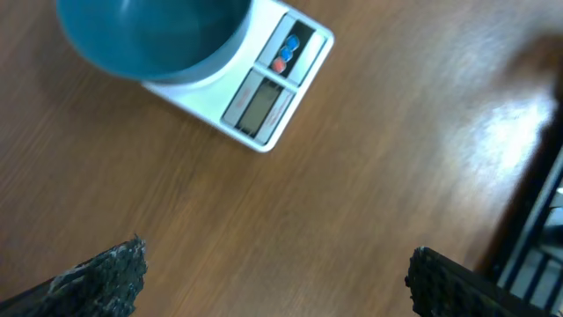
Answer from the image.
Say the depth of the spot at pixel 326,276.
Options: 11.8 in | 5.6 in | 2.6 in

11.8 in

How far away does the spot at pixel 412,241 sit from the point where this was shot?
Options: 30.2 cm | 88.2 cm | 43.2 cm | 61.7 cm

30.2 cm

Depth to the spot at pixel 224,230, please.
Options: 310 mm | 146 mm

310 mm

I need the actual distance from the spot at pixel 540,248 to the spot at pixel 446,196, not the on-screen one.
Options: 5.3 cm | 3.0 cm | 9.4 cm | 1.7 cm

9.4 cm

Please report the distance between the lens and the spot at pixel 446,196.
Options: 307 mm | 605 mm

307 mm

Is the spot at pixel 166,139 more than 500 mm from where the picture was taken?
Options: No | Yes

No

